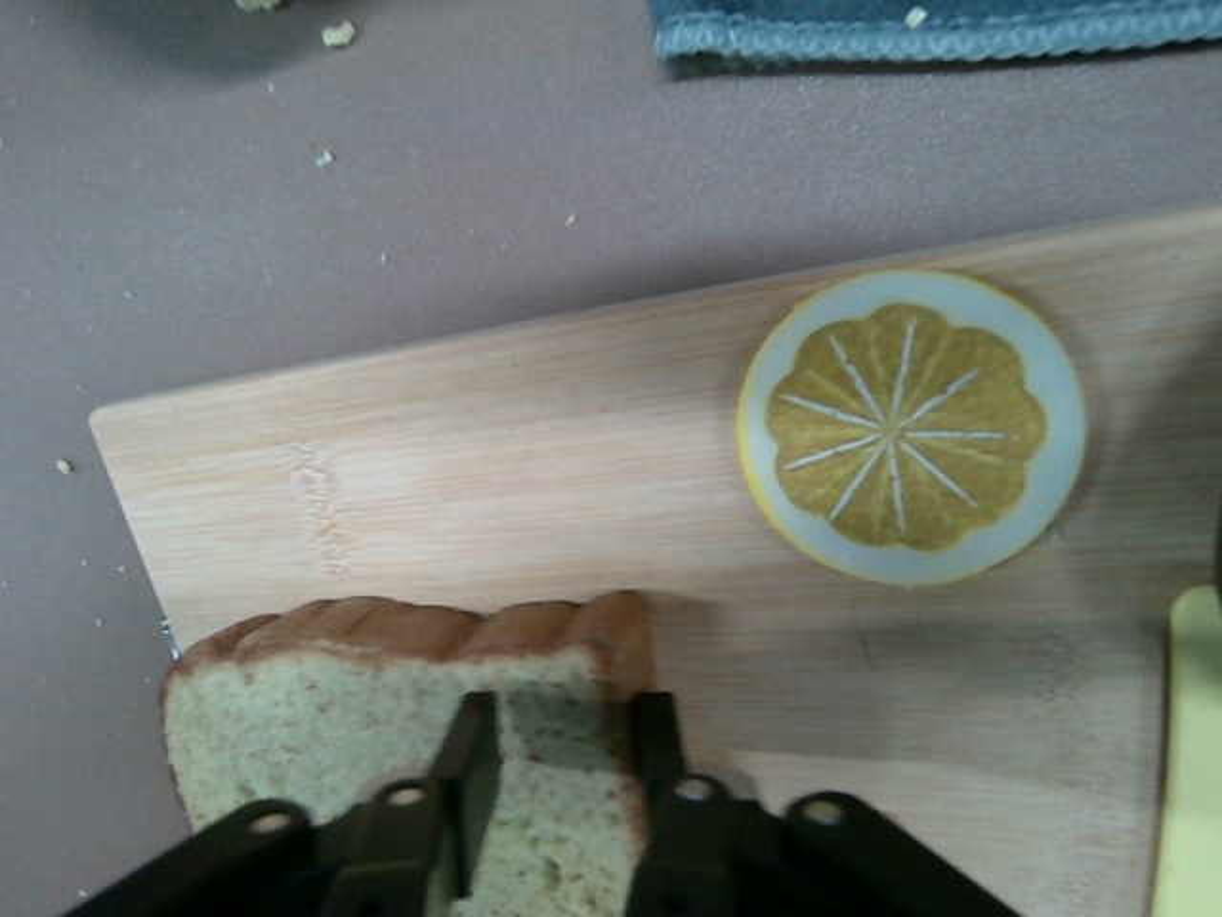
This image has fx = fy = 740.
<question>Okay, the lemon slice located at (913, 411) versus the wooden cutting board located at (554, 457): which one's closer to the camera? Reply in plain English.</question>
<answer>Of the lemon slice located at (913, 411) and the wooden cutting board located at (554, 457), the one in front from the camera's view is the lemon slice.</answer>
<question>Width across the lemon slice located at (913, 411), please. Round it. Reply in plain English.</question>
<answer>A grasp on the lemon slice located at (913, 411) requires a jaw opening of about 6 centimeters.</answer>
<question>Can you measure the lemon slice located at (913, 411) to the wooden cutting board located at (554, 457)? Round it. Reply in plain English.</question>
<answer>The 3D distance between the lemon slice located at (913, 411) and the wooden cutting board located at (554, 457) comes to 7 centimeters.</answer>
